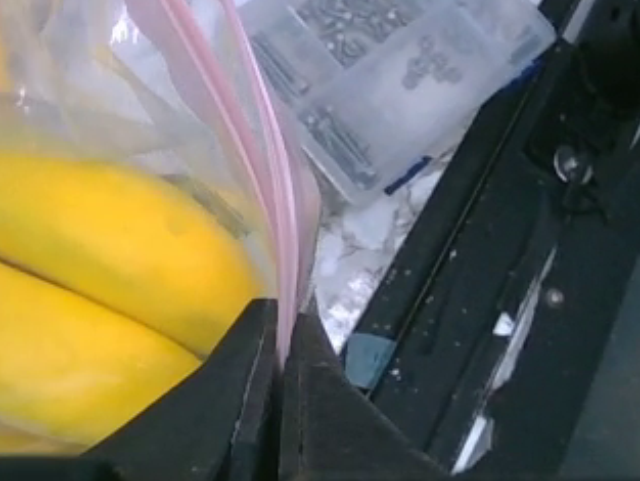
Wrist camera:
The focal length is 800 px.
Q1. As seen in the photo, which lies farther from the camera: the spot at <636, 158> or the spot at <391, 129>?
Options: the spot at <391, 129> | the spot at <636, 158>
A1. the spot at <636, 158>

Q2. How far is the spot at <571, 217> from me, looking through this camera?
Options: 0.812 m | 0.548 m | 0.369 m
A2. 0.548 m

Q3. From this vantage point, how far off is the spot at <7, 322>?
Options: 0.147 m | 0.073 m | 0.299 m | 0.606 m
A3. 0.147 m

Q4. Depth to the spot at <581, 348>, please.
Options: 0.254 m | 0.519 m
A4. 0.519 m

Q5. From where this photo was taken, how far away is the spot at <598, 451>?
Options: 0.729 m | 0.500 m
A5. 0.500 m

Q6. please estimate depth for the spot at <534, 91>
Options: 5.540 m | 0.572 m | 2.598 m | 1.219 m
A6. 0.572 m

